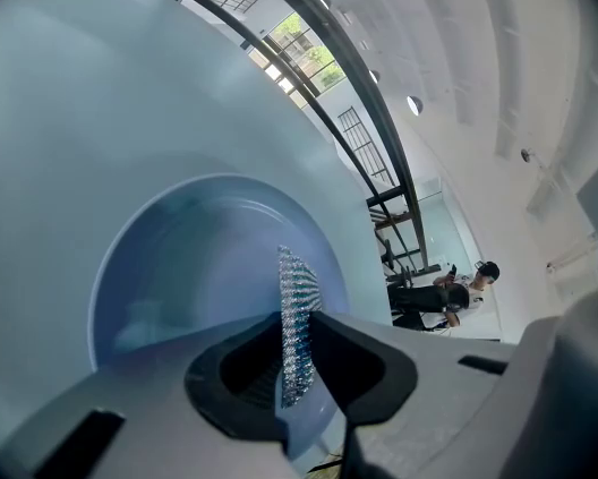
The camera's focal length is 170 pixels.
What's the camera depth reading for the person at 445,294? 91.3 centimeters
Straight-line distance, the plate at 178,268 to the scrubber at 295,325? 8.3 centimeters
Tell me whether the spot at pixel 446,207 is closer to the camera than the spot at pixel 237,118. no
From the camera, how far is the scrubber at 295,325? 9.4 centimeters
How far is the plate at 178,268 from where the picture was taken? 9.9 centimeters
